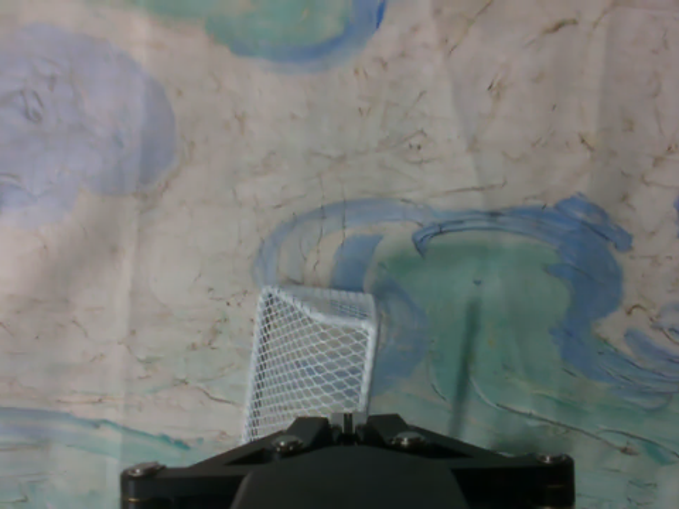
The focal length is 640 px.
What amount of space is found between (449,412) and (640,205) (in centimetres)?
14.4

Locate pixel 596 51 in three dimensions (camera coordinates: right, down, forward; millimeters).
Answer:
(127, -101, 313)

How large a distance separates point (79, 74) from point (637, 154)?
0.281 metres

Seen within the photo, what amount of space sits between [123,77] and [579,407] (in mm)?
286

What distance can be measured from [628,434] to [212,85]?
279mm

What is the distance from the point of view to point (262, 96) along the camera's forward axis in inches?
12.62

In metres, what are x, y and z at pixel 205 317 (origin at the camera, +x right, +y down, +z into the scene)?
(-0.069, 0.032, 0.332)

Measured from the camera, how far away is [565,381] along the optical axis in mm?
330

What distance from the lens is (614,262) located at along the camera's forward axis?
12.71 inches

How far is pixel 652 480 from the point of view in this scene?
0.333 metres

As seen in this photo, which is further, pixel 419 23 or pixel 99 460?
pixel 99 460

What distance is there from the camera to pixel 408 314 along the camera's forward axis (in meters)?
0.329

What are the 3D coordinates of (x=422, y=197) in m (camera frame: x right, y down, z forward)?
(0.042, -0.029, 0.323)

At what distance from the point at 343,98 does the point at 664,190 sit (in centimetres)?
16.8

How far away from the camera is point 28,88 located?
0.323m

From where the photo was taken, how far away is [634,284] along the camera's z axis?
32.4 cm

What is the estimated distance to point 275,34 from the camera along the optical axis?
0.318m

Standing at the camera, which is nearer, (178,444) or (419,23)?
(419,23)

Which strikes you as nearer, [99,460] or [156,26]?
[156,26]

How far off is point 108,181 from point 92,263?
4.2 cm

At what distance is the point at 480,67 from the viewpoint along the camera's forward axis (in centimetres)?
31.6
